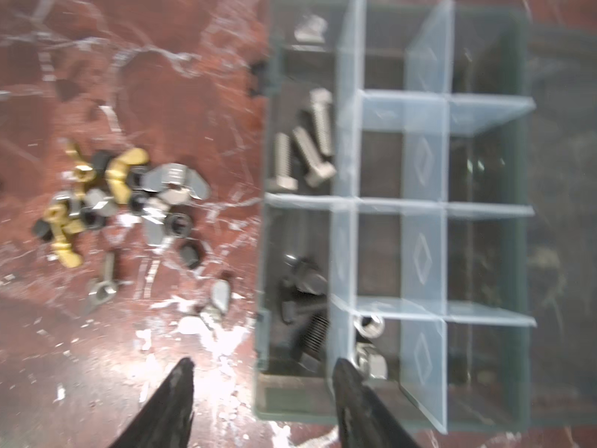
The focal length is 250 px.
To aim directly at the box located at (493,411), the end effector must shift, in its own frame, down.
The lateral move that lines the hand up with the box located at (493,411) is 17.8 centimeters right.
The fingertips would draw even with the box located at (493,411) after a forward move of 5.3 centimeters.
